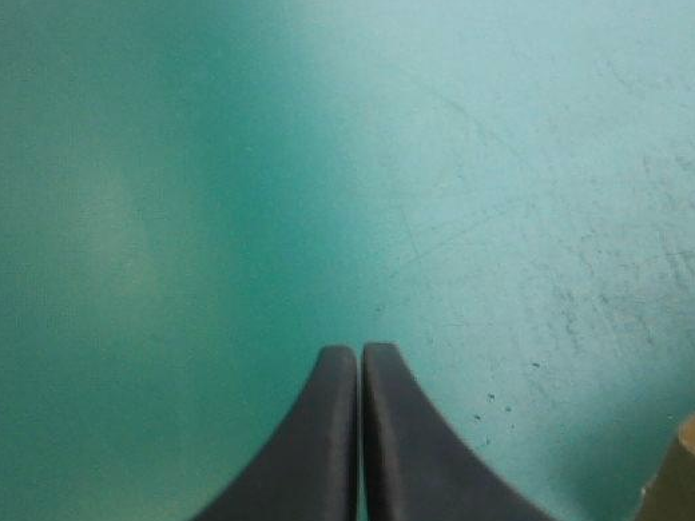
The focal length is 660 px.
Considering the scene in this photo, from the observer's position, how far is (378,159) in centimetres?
41.6

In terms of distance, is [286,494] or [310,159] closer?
[286,494]

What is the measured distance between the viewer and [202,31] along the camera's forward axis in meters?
0.466

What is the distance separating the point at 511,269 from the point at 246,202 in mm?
167

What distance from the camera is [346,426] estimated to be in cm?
9.0

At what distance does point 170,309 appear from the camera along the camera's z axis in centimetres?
39.8

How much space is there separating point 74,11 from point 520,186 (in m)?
0.347

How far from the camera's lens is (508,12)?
1.440 ft

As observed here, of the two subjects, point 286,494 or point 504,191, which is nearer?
point 286,494

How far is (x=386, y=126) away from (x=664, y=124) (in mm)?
169

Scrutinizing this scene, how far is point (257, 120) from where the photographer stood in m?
0.436

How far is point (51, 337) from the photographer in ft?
1.306

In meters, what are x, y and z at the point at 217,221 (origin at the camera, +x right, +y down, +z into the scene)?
(-0.082, -0.025, 0.415)

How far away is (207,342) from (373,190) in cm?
13.5

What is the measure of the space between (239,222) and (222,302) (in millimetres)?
52

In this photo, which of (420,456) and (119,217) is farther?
(119,217)

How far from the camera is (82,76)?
1.518ft

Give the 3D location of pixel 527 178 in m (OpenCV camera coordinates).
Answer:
(0.109, -0.050, 0.399)

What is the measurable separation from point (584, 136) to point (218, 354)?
256mm

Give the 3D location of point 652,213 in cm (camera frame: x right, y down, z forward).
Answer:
(17.6, -2.8, 38.3)

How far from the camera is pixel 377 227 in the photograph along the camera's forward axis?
40.1 cm
